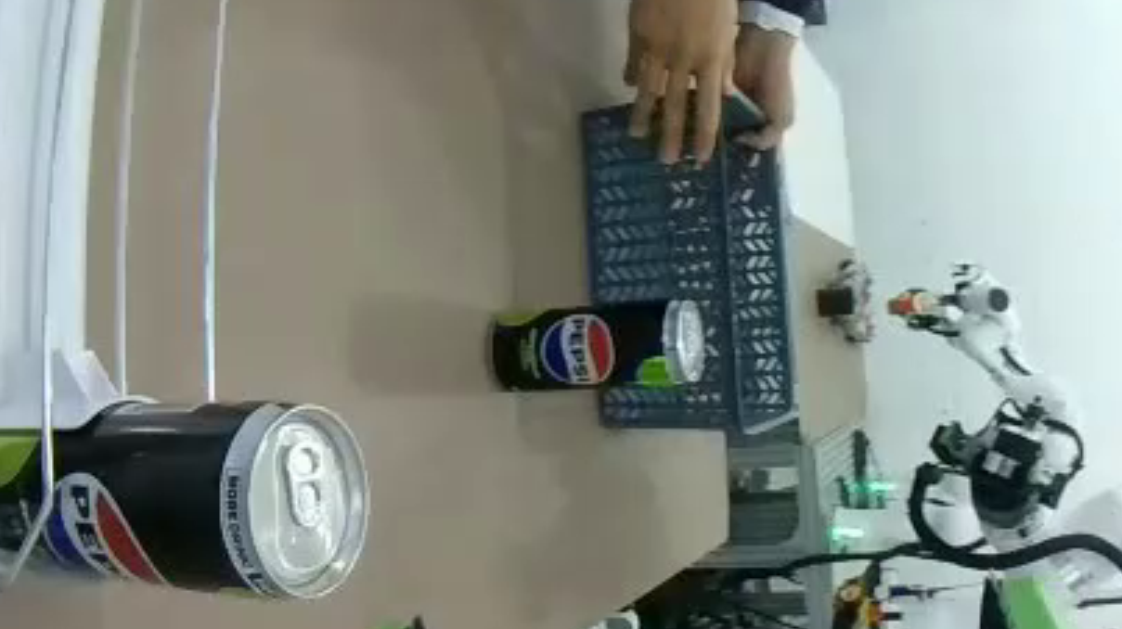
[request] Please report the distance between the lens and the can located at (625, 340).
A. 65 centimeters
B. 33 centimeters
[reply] A.
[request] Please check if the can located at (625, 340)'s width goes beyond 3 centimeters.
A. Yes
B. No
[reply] A.
